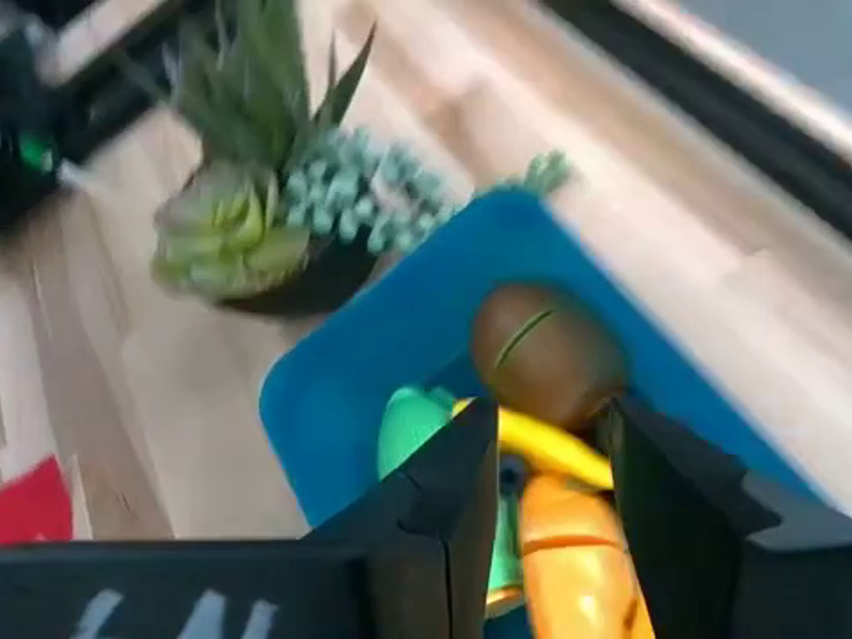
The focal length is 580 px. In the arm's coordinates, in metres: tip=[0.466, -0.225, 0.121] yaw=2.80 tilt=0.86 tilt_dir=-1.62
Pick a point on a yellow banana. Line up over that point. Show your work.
Yellow banana: pixel (556, 453)
Going straight down, the gripper lands at: (642, 508)
Error right in the image ≈ -0.023 m
Error up in the image ≈ 0.013 m
Image right, in the arm's axes = (cos(yaw), sin(yaw)) = (cos(2.80), sin(2.80)) = (-0.942, 0.335)
Image up, in the arm's axes = (-sin(yaw), cos(yaw)) = (-0.335, -0.942)
Move = error right × image right + error up × image up = -0.023 × (-0.942, 0.335) + 0.013 × (-0.335, -0.942) = (0.017, -0.020) m
Target = tip + move = (0.466, -0.225) + (0.017, -0.020) = (0.483, -0.245) m
Distance to move = √(0.017² + (-0.020)²) = 0.026 m
Already lined up (within 0.02 m)? 0.026 ≥ 0.02, so no
